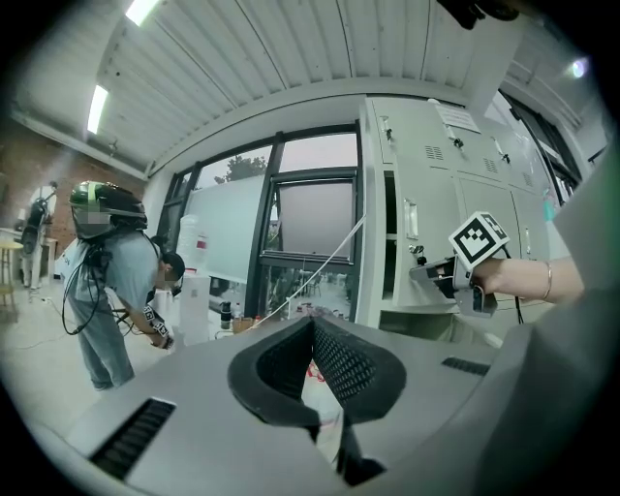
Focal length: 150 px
(1) Roughly how much farther back than the spot at pixel (382, 224) is the spot at pixel (281, 172)?
A. 0.68 metres B. 1.06 metres C. 0.44 metres
Solution: B
(2) Would you say the spot at pixel (256, 160) is behind the spot at pixel (347, 305), depth-wise, from the camera's view?
A. Yes B. No
Solution: A
(3) What's the difference between how far the spot at pixel (286, 200) is and how far the spot at pixel (326, 265) is from the camera?
A. 0.51 metres B. 0.17 metres C. 0.30 metres
Solution: C
(4) Measure how far the spot at pixel (382, 224) and the spot at pixel (286, 200) are from each other.
A. 1.27 metres B. 2.42 metres
Solution: A
(5) How far is the spot at pixel (347, 305) located from the spot at pixel (281, 172)?
A. 2.26 metres B. 1.47 metres
Solution: B
(6) Find the distance between the spot at pixel (279, 227) and the camera.
A. 0.38 metres B. 1.49 metres C. 2.97 metres D. 0.75 metres
Solution: B
(7) Work out how far the spot at pixel (279, 227) is from the spot at pixel (326, 265).
A. 0.64 metres B. 0.91 metres C. 0.45 metres
Solution: A
